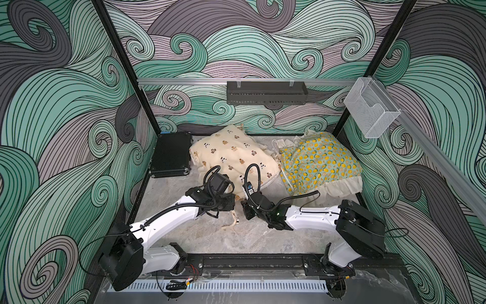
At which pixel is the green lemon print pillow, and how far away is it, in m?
(311, 162), 1.022 m
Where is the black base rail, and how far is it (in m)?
(292, 266), 0.757 m
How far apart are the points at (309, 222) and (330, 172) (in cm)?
50.7
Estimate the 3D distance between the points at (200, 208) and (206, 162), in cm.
43.9
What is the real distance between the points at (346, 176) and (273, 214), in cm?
54.5
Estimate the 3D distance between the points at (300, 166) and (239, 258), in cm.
56.2
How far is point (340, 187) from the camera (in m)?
0.964
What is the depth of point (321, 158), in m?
0.998
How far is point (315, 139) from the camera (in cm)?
106.1
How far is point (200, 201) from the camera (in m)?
0.565
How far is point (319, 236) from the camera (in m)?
0.828
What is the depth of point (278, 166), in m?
1.008
